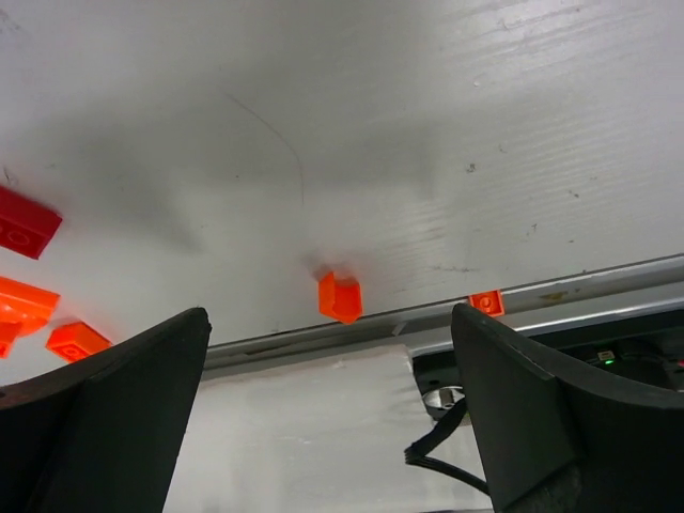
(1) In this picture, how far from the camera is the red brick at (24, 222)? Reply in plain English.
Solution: 13.5 cm, roughly.
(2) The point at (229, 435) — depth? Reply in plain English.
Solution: I'd say 30.3 cm.
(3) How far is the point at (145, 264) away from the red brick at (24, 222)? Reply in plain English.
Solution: Approximately 4.3 cm.
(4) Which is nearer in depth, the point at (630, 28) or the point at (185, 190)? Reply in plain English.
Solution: The nearer one is the point at (630, 28).
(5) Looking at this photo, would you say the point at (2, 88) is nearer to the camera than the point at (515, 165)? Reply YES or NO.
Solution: YES.
